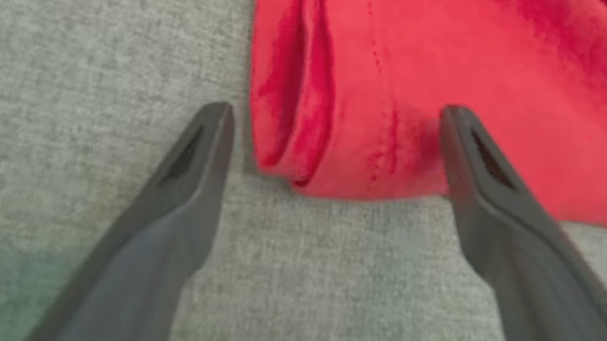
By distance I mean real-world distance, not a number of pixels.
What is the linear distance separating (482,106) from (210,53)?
6.8 centimetres

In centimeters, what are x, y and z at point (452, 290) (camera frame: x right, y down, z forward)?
(3.4, 2.7, 12.0)

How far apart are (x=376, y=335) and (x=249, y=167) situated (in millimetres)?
44

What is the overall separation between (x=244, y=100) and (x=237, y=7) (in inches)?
0.77

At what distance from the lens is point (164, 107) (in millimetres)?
97

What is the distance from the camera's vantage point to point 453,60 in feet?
0.410

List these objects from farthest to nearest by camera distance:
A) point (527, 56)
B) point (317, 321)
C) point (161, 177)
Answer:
point (527, 56) → point (317, 321) → point (161, 177)

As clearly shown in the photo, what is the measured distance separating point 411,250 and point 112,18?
78 millimetres

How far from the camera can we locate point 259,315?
0.101 m

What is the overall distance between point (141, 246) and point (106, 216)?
0.071ft

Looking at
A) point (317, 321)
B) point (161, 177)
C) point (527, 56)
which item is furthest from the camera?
point (527, 56)

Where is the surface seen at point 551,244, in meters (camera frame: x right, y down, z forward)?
(0.035, 0.010, 0.074)

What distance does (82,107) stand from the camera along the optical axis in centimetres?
9.1

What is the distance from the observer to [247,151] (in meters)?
0.103

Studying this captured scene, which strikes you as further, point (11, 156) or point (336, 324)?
point (336, 324)

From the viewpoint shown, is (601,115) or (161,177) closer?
(161,177)

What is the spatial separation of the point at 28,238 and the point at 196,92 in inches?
1.47

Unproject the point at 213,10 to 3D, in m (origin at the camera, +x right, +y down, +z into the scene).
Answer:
(-0.018, -0.033, 0.102)

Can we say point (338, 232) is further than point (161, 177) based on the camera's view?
Yes

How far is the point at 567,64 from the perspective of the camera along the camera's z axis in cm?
14.1

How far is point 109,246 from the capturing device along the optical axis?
73 mm

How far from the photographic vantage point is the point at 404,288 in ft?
0.378

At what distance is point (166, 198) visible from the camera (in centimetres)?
8.0
